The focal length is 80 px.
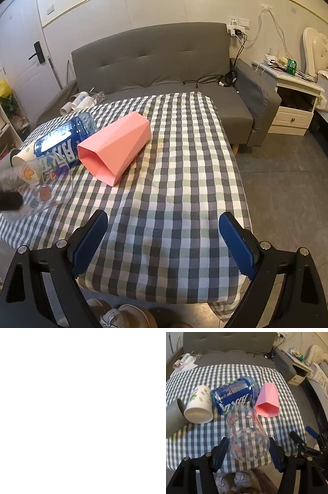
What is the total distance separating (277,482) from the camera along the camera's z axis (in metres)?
0.56

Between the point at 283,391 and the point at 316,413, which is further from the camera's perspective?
the point at 316,413

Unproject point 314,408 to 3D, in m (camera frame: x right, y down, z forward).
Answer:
(1.251, -0.114, 1.102)

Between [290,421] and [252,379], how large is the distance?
0.606 feet

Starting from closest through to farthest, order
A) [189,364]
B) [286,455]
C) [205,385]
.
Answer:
[286,455]
[205,385]
[189,364]

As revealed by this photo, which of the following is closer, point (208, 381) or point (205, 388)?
point (205, 388)

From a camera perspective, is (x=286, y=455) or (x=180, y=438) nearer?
(x=286, y=455)

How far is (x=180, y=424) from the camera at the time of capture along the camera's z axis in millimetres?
138

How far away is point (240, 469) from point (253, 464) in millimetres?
35

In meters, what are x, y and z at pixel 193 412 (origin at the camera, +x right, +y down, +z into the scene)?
(-0.120, -0.002, 0.153)

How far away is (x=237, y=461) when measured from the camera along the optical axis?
0.16 meters

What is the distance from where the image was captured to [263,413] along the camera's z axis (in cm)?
22.8

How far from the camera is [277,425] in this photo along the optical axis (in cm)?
22.3

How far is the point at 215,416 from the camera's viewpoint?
0.665 feet

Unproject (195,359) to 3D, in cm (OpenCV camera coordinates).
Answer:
(-56.6, -59.3, 59.6)

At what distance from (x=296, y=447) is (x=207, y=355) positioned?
3.613ft

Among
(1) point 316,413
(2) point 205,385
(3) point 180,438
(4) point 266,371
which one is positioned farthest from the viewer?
(1) point 316,413

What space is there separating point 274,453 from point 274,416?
16.8 cm

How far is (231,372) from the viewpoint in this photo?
285mm

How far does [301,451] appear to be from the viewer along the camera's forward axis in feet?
0.39

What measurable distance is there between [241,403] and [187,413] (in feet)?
0.42

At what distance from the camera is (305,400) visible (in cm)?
110.7

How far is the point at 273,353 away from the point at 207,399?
1.06 m
